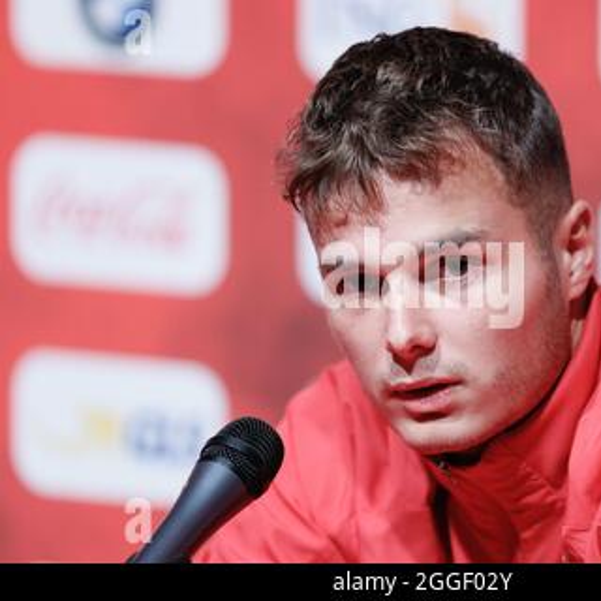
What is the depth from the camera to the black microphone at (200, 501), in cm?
400.7
